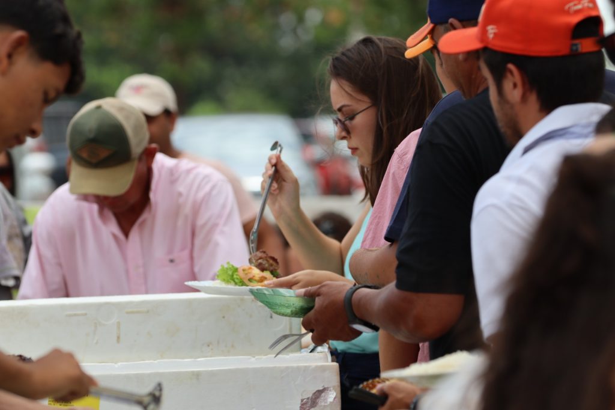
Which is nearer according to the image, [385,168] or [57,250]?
[385,168]

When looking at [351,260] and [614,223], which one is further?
[351,260]

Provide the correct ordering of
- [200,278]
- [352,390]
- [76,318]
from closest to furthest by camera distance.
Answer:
[352,390], [76,318], [200,278]

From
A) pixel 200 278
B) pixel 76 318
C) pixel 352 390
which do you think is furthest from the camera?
pixel 200 278

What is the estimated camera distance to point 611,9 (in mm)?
3953

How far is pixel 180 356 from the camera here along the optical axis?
6.42m

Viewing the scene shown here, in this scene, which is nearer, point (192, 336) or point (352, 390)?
point (352, 390)

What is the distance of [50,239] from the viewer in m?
8.41

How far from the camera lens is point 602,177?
253 centimetres

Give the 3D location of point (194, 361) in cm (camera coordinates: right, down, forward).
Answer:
(-37, 52, 612)

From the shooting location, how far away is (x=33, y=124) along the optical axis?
15.4 feet

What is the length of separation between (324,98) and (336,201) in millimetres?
11719

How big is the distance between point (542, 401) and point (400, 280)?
1.58 meters

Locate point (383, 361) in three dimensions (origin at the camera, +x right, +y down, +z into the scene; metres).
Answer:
(0.22, 0.46, 5.48)

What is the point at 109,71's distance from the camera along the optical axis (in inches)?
1913

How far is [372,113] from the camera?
6.41m

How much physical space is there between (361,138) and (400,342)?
1.25 meters

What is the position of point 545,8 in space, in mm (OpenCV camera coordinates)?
(514, -425, 4020)

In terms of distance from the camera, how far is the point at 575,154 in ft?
8.73

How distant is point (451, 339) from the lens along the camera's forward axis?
4.34m

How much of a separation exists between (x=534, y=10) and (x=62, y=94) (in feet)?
4.63

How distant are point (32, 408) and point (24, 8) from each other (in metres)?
0.99

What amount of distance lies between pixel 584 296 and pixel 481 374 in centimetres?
33
